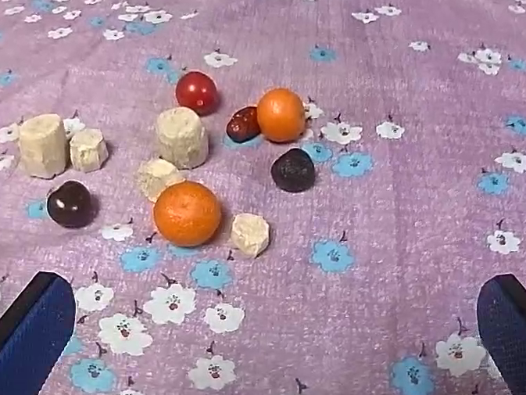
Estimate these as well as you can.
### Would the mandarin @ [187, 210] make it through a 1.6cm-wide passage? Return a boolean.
False

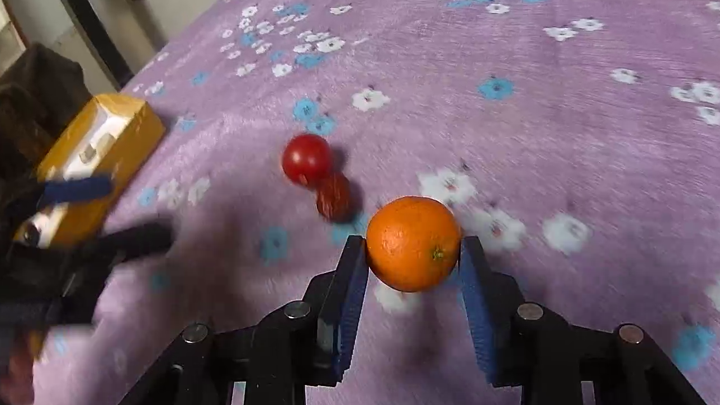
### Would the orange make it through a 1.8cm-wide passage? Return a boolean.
False

